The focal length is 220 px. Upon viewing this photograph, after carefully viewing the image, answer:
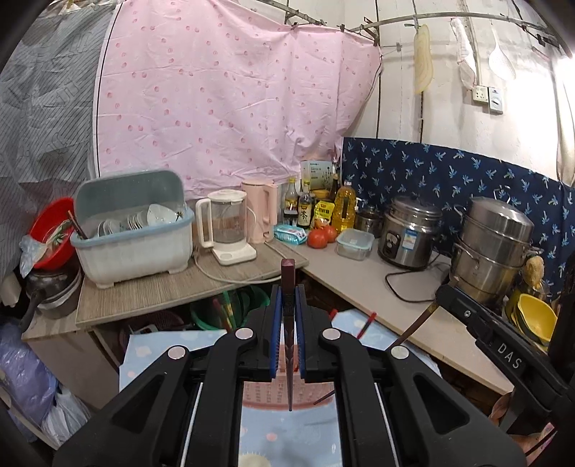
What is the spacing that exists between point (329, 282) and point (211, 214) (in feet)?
1.512

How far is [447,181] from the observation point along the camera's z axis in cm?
80.8

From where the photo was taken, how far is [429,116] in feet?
2.857

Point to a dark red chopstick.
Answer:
[289,374]

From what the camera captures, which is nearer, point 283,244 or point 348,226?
point 283,244

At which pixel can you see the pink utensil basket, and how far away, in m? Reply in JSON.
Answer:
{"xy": [266, 393], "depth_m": 0.312}

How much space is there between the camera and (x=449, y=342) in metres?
0.441

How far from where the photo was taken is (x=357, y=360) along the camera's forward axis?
0.061 meters

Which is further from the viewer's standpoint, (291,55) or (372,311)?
(291,55)

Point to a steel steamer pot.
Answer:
[492,247]

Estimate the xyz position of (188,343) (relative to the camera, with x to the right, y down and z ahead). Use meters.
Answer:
(-0.250, 0.278, 0.468)

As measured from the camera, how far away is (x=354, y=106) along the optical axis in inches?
44.05

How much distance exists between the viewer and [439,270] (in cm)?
81.4

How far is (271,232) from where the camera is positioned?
0.929 m

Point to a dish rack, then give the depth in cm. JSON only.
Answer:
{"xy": [132, 236], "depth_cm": 49.2}

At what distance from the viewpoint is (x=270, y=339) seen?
0.078 m

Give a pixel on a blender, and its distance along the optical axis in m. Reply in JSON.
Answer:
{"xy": [226, 230], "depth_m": 0.754}

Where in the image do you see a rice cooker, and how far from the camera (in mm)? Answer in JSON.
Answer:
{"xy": [410, 230], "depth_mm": 749}

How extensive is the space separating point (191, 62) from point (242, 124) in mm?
361

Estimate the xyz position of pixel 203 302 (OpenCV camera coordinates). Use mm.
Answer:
(-344, 285, 829)

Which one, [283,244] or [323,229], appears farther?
[323,229]

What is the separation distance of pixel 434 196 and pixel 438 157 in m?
0.188

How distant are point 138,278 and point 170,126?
0.554 m
